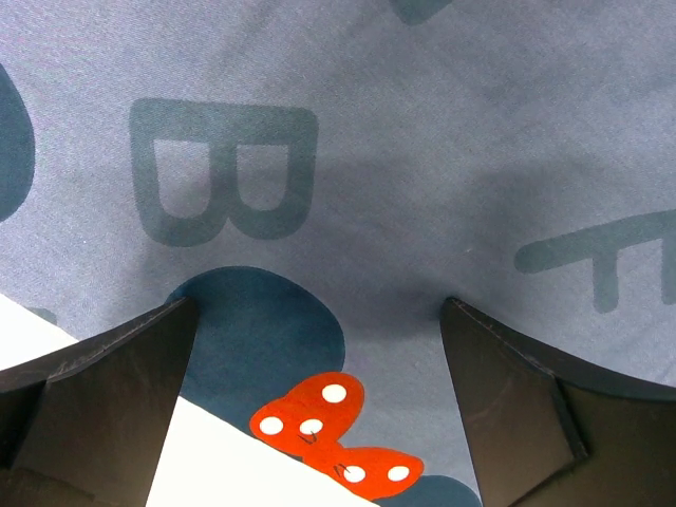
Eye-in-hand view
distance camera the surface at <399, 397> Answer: approx. 0.163 m
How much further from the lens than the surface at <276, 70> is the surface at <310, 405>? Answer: approx. 0.057 m
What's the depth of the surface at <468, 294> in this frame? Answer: approx. 0.141 m
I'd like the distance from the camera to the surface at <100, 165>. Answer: approx. 0.121 m
